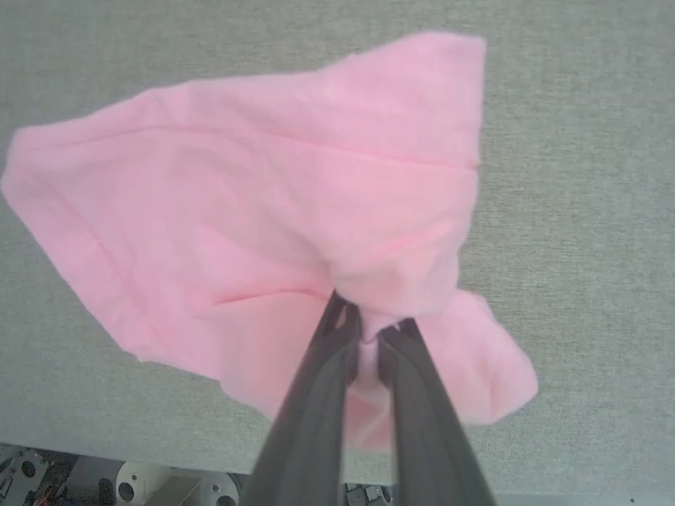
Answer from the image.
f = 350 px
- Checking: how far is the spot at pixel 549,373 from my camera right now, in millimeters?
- 175 millimeters
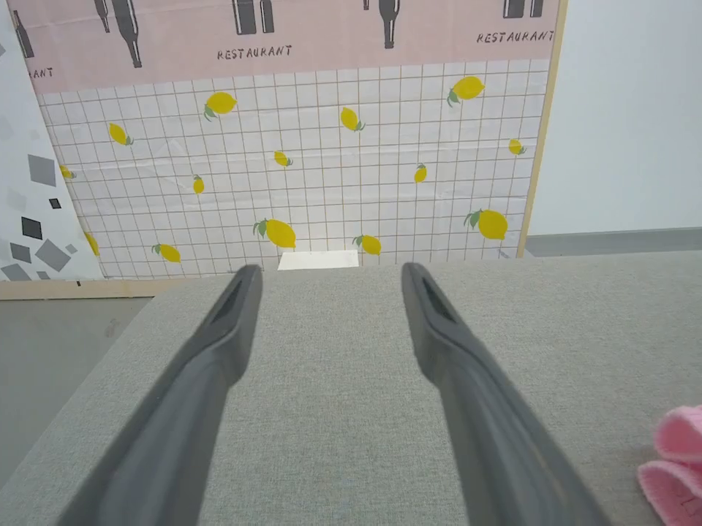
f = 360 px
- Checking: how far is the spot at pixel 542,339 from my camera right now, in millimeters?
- 347 millimeters
